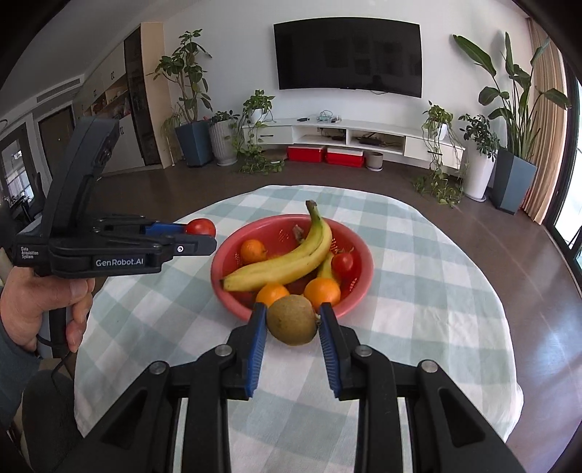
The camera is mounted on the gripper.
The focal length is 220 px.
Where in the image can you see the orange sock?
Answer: The camera can't see the orange sock from here.
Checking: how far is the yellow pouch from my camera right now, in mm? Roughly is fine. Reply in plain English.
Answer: I don't see the yellow pouch anywhere in the frame.
Find a bowl and give the pixel.
Answer: column 360, row 287
camera to the spot at column 367, row 237 distance pls
(in mm) Roughly is fine. Reply in plain English.
Answer: That's 377 mm.
At which pixel can you see the TV shelf, and how far away, in mm?
Answer: column 349, row 135, 1705 mm
